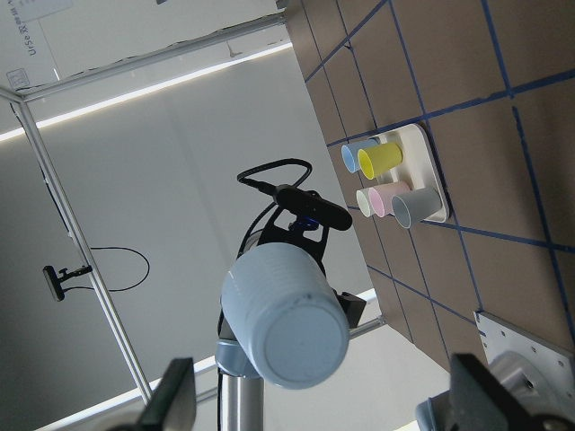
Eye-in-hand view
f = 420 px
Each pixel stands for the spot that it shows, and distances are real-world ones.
Point (x=384, y=140) lies at a distance from point (x=362, y=120) of about 12 centimetres.
The distance from the camera to point (x=293, y=277) is 25 centimetres.
For point (x=539, y=250) versus point (x=362, y=120), the deeper object is point (x=362, y=120).
Comparing point (x=339, y=118) and point (x=384, y=140), the more distant object is point (x=339, y=118).
Looking at point (x=41, y=52) and point (x=443, y=306), the camera sits closer to point (x=443, y=306).
